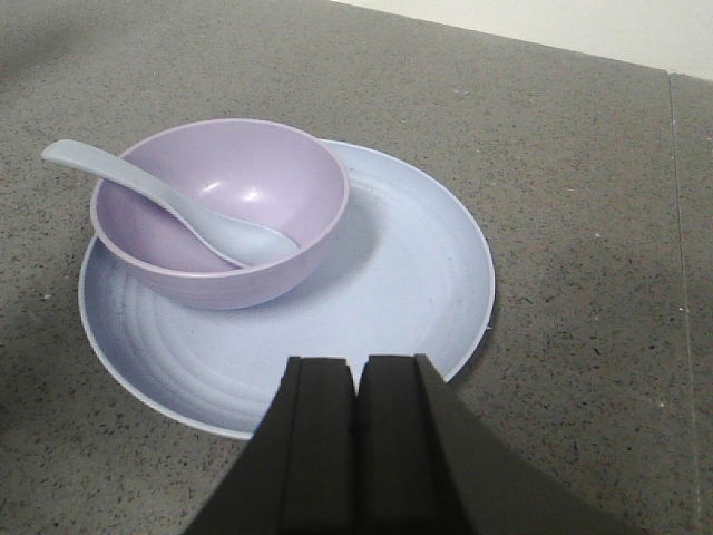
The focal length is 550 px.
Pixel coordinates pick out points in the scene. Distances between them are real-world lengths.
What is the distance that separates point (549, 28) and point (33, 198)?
511 millimetres

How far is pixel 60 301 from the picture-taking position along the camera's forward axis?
0.31 meters

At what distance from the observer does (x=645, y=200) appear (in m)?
0.41

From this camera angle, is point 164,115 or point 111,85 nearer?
point 164,115

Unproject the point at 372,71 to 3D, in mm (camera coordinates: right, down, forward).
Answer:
(17, -174, 534)

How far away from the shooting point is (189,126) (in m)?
0.34

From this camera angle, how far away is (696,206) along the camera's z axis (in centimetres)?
40.8

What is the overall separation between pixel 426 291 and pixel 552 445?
0.10m

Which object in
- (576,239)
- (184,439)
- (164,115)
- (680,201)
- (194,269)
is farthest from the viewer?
(164,115)

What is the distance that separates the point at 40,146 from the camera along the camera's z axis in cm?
41.7

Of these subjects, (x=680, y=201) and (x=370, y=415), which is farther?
(x=680, y=201)

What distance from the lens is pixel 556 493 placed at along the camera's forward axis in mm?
68

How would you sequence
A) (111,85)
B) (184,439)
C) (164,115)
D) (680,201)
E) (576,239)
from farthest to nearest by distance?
(111,85) > (164,115) > (680,201) > (576,239) > (184,439)

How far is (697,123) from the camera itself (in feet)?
1.63

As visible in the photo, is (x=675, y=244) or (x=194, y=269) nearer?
(x=194, y=269)

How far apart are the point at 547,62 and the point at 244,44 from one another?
309 millimetres

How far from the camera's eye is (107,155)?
296mm

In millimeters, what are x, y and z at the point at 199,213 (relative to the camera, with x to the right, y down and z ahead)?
(-89, -22, 317)

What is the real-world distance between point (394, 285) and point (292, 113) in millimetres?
214

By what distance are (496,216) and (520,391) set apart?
14.0cm

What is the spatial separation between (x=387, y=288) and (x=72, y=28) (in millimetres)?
457

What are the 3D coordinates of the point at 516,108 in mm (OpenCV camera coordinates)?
(145, -129, 497)

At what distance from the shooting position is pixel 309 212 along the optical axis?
34.0 cm
